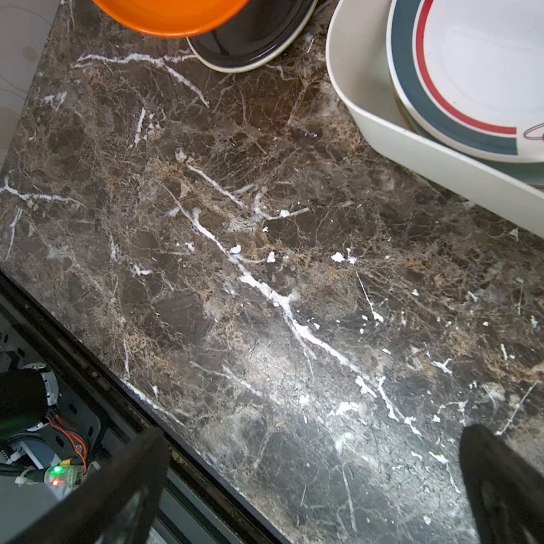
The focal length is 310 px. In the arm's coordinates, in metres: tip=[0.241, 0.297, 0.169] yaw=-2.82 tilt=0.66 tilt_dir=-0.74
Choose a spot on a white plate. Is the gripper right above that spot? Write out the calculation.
White plate: at (524, 80)
Where the gripper would land: (382, 357)
Gap right in the image ~ 0.099 m
Gap up in the image ~ 0.175 m
Image right, in the arm's axes = (cos(yaw), sin(yaw)) = (cos(-2.82), sin(-2.82)) = (-0.949, -0.316)
Image up, in the arm's axes = (-sin(yaw), cos(yaw)) = (0.316, -0.949)
Move = gap right * image right + gap up * image up = 0.099 * (-0.949, -0.316) + 0.175 * (0.316, -0.949) = (-0.039, -0.197) m
New position = tip + move = (0.241, 0.297) + (-0.039, -0.197) = (0.202, 0.100) m
Length of the move = sqrt((-0.039)**2 + (-0.197)**2) = 0.201 m
Lined up (within 0.02 m)? 0.201 >= 0.02, so no
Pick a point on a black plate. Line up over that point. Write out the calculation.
Black plate: at (249, 40)
Where the gripper would land: (382, 357)
Gap right in the image ~ -0.112 m
Gap up in the image ~ 0.266 m
Image right, in the arm's axes = (cos(yaw), sin(yaw)) = (cos(-2.82), sin(-2.82)) = (-0.949, -0.316)
Image up, in the arm's axes = (-sin(yaw), cos(yaw)) = (0.316, -0.949)
Move = gap right * image right + gap up * image up = -0.112 * (-0.949, -0.316) + 0.266 * (0.316, -0.949) = (0.190, -0.217) m
New position = tip + move = (0.241, 0.297) + (0.190, -0.217) = (0.431, 0.080) m
Length of the move = sqrt(0.190**2 + (-0.217)**2) = 0.288 m
Lined up to begin with (within 0.02 m)? 0.288 >= 0.02, so no
